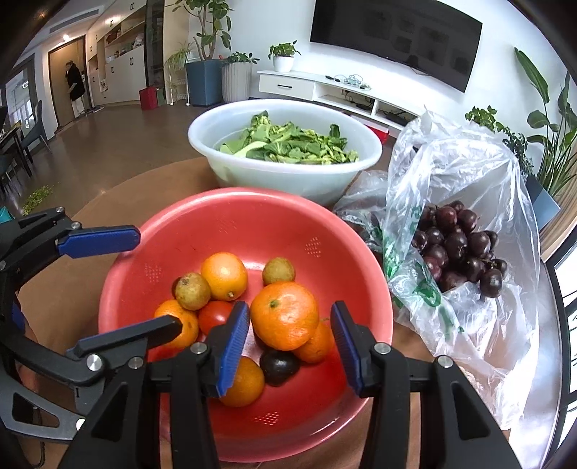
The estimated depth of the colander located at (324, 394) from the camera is 109 millimetres.
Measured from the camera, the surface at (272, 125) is 300 millimetres away.
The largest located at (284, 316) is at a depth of 102 millimetres.
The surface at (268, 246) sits 200 millimetres from the camera.
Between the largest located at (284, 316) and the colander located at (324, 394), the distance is 58 millimetres.
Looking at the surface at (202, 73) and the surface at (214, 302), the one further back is the surface at (202, 73).
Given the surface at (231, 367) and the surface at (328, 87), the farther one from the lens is the surface at (328, 87).
